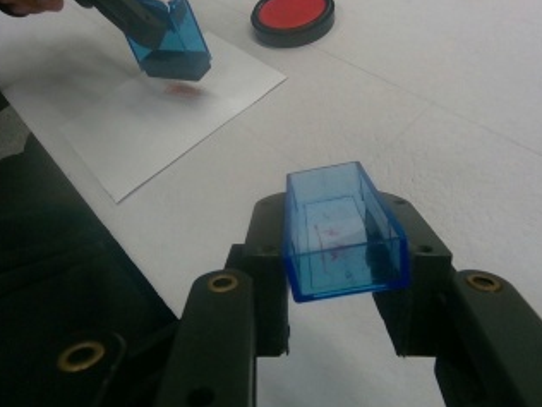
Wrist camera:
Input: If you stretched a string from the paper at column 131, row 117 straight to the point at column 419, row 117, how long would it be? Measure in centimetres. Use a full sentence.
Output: The 3D distance between the paper at column 131, row 117 and the point at column 419, row 117 comes to 20.6 centimetres.
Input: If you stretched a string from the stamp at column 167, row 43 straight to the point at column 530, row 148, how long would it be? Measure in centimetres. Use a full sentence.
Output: The 3D distance between the stamp at column 167, row 43 and the point at column 530, row 148 comes to 23.2 centimetres.
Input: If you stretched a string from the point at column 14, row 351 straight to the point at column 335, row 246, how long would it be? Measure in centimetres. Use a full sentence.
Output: The 3D distance between the point at column 14, row 351 and the point at column 335, row 246 comes to 19.9 centimetres.
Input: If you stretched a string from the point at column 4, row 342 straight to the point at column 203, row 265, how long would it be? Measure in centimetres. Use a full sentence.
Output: The 3D distance between the point at column 4, row 342 and the point at column 203, row 265 comes to 10.5 centimetres.
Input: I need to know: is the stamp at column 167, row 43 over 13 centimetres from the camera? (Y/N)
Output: Y
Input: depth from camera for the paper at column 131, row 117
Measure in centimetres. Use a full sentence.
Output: The scene depth at the paper at column 131, row 117 is 28.6 centimetres.
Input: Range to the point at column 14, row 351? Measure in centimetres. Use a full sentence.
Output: The range from the camera to the point at column 14, row 351 is 19.7 centimetres.
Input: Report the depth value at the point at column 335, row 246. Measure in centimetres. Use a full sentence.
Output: From the lens, the point at column 335, row 246 is about 7.6 centimetres away.
